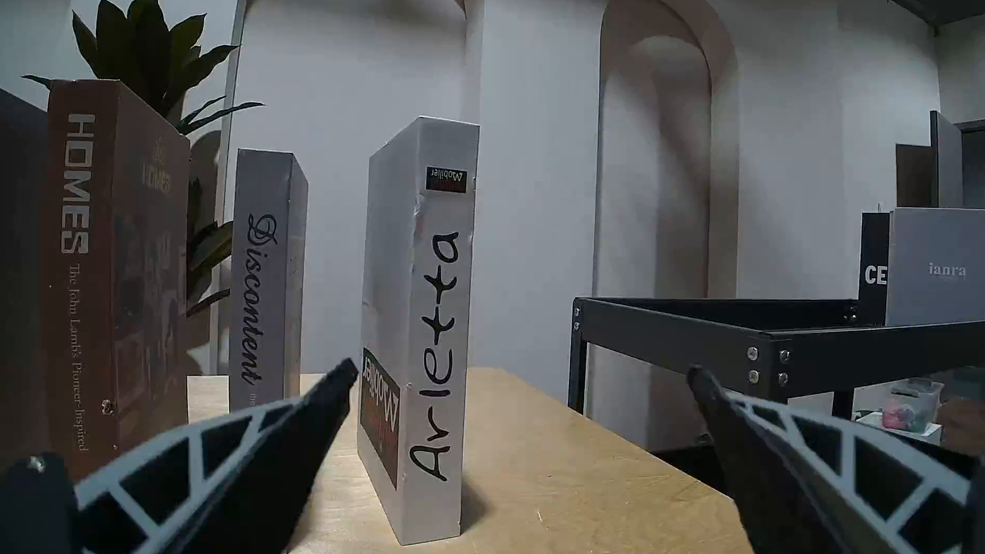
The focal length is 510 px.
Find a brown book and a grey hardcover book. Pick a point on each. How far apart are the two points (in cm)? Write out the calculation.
Brown book: pixel (115, 189), depth ≈ 24.8 cm
Grey hardcover book: pixel (423, 175), depth ≈ 31.0 cm
Difference in the image plane ≈ 15.8 cm
Depth difference = 31.0 − 24.8 = 6.2 cm
Straight-line distance = √(difference in the image plane² + depth difference²) = √(15.8² + 6.2²) = 17.0 cm
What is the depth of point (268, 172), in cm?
27.9
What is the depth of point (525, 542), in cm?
32.1
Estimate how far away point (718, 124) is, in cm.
242.8
